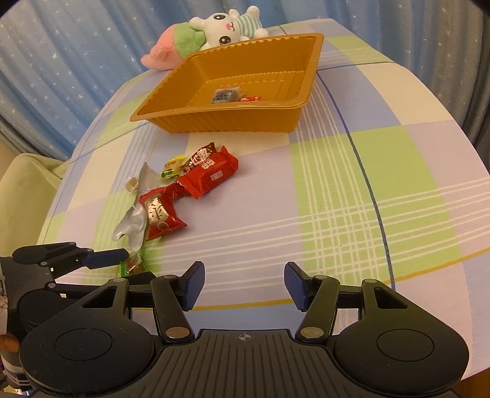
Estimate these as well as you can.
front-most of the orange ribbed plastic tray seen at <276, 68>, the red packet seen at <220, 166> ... the red packet
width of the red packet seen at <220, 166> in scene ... 3.0 centimeters
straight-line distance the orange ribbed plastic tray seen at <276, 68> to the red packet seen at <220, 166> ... 24.2 centimeters
